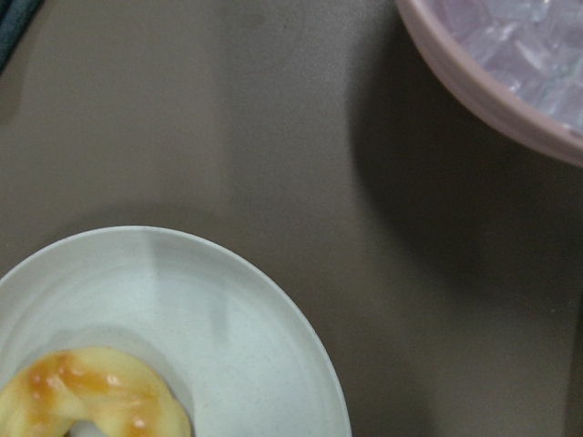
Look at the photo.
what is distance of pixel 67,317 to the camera 21.5 centimetres
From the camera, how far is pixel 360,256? 20.4 centimetres
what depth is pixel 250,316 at 20.2 centimetres
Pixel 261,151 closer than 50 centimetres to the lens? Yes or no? yes
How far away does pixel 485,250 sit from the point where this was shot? 19.6 centimetres
